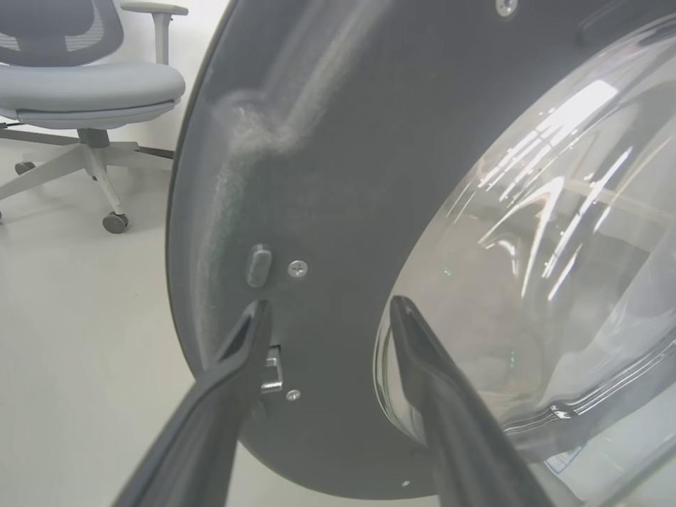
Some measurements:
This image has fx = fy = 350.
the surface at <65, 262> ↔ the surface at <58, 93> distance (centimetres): 37.8
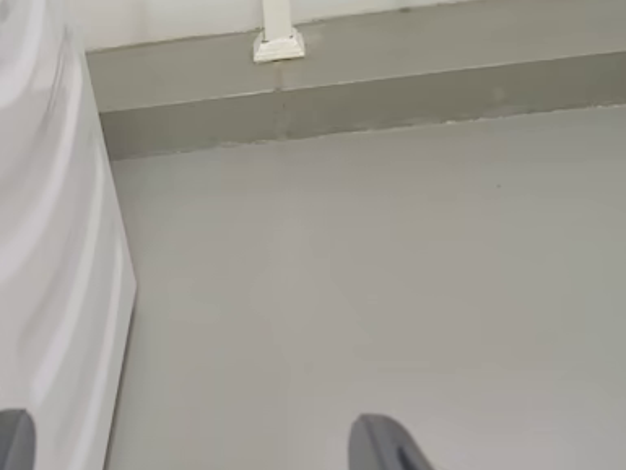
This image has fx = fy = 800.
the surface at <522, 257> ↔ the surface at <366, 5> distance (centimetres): 50.0
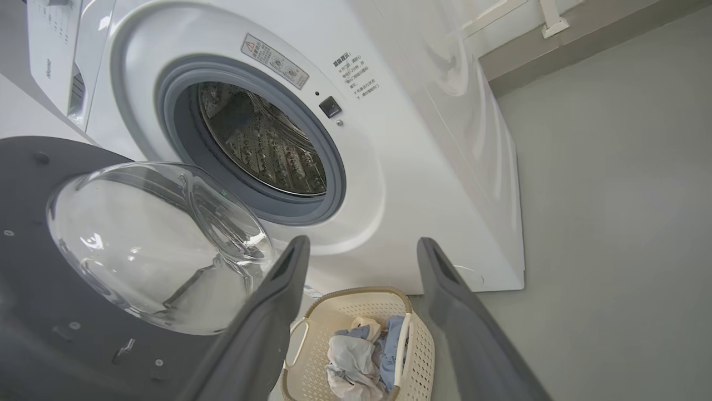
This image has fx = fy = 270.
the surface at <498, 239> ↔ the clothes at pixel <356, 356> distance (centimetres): 32.4
